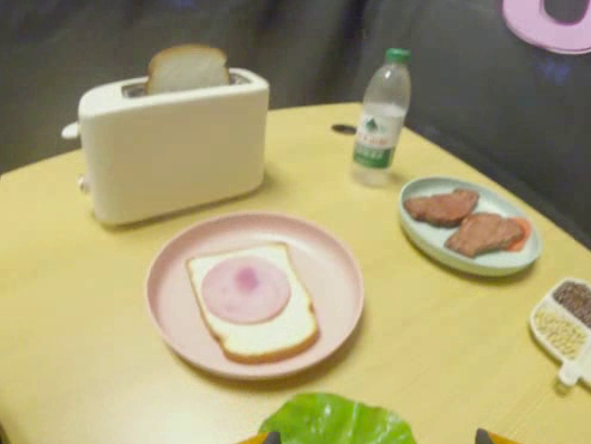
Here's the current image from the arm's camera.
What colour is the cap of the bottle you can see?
Green
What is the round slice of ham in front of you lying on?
A slice of bread
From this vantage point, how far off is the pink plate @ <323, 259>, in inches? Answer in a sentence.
The depth is 15.9 inches.
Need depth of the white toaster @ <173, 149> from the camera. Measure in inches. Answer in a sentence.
The depth is 16.1 inches.
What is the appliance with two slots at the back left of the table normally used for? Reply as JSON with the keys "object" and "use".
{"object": "toaster", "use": "toasting slices of bread"}
